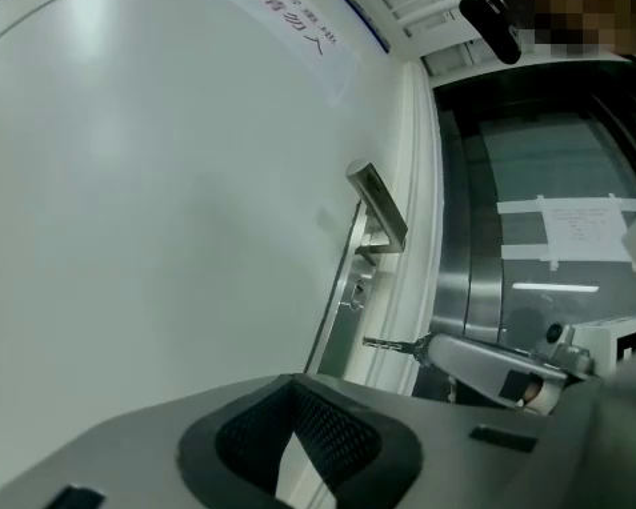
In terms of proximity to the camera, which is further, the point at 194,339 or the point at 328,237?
the point at 328,237

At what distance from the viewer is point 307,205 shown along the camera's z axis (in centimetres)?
21.4

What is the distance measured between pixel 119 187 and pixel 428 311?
48.1cm

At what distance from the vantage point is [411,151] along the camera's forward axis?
1.343 feet

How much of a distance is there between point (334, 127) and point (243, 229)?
0.20 m

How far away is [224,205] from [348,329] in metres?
0.20

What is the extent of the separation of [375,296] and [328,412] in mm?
235

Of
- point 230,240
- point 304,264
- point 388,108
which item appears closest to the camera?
point 230,240

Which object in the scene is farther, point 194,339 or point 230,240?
point 230,240

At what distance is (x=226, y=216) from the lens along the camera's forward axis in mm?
150

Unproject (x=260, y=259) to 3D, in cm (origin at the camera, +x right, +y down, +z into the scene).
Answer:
(-5.0, 0.4, 17.1)

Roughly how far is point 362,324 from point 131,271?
0.855 feet

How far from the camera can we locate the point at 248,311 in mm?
159

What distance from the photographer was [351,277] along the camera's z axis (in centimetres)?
24.8

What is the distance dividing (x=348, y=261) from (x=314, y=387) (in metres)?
0.18

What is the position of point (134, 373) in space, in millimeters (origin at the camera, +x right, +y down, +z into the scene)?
(-125, 80, 89)

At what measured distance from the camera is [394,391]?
271 millimetres

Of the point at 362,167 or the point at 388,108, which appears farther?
the point at 388,108

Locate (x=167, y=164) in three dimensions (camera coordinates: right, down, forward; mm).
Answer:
(-106, -69, 117)

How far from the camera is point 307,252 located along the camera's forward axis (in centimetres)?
21.1

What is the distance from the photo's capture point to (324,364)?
0.698ft

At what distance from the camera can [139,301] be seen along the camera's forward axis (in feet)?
0.33

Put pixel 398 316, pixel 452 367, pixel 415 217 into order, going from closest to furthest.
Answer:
pixel 452 367
pixel 398 316
pixel 415 217
